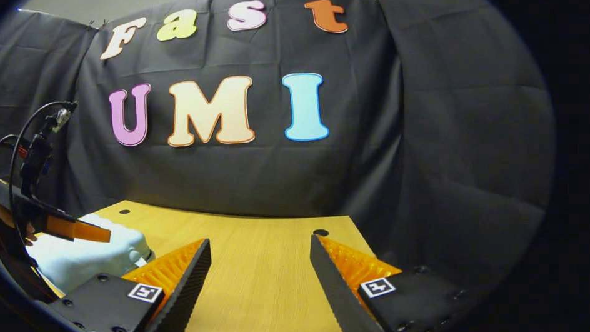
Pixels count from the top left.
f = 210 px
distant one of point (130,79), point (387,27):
Point (387,27).
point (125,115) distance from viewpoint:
25 inches.
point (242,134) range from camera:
28 inches.
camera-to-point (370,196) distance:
33 inches.
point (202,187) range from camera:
29 inches.
